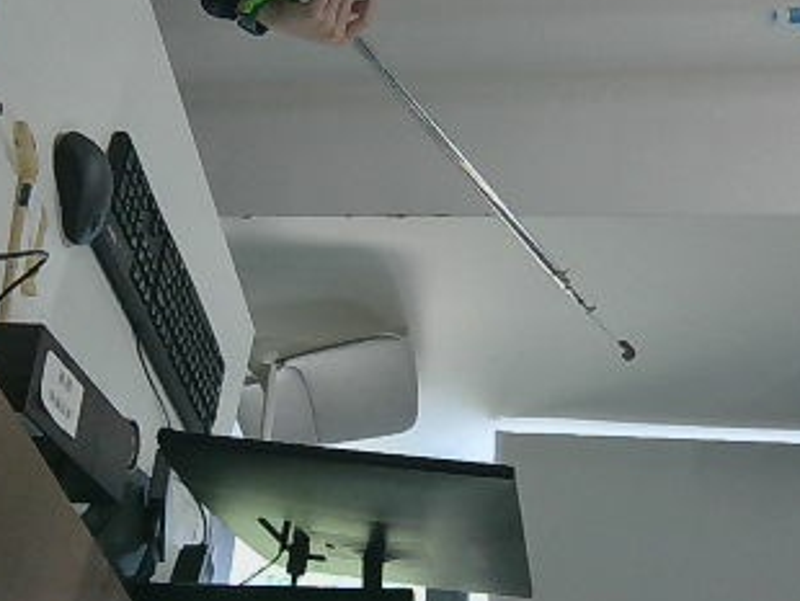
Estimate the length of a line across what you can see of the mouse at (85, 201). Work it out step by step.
Physical span ≈ 10.5 cm
Opposite edges: (78, 133), (90, 241)
Apparent span = √((90 - 78)² + (241 - 133)²) = 109 px
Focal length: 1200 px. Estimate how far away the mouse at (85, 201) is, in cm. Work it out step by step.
Depth = focal length · physical span / apparent span = 1200 · 10.5 / 109 = 115.6 cm
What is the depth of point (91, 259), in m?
1.247
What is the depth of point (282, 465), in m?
1.055
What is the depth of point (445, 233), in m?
2.418
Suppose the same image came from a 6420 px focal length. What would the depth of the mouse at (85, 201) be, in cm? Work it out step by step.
Depth = focal length · physical span / apparent span = 6420 · 10.5 / 109 = 618.4 cm
